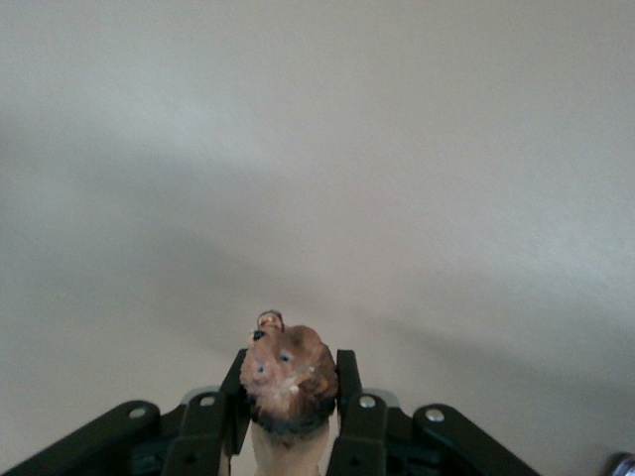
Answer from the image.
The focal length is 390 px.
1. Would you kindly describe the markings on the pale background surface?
Plain, with soft blurry shadows.
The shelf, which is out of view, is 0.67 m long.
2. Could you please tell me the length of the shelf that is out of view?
0.67 m
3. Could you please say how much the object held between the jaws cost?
Can't tell from the photo.
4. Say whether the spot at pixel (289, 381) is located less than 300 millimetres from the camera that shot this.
Yes.
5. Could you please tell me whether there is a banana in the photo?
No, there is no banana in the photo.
